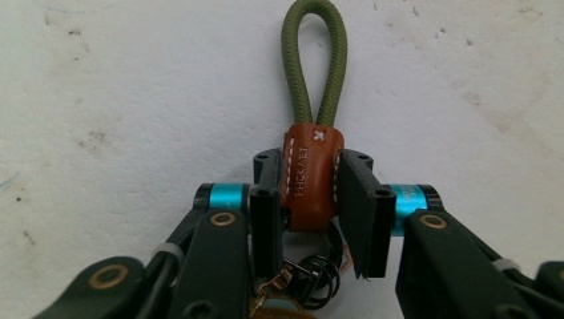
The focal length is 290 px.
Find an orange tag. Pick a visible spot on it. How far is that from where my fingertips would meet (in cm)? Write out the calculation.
Where the fingertips would meet: at (306, 178), depth: about 11.4 cm
Orange tag: at (314, 142), depth: about 9.4 cm
Ahead = object depth - fingertip depth = 9.4 - 11.4 = -2.0 cm
Right of the fingertips: about 0.1 cm
Down from the fingertips: about -1.3 cm
Straight-line distance = sqrt(ahead^2 + right^2 + down^2) = sqrt((-2.0)^2 + 0.1^2 + (-1.3)^2) = 2.4 cm
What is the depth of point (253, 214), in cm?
7.2
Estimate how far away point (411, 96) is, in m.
0.131
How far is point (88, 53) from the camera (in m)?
0.128
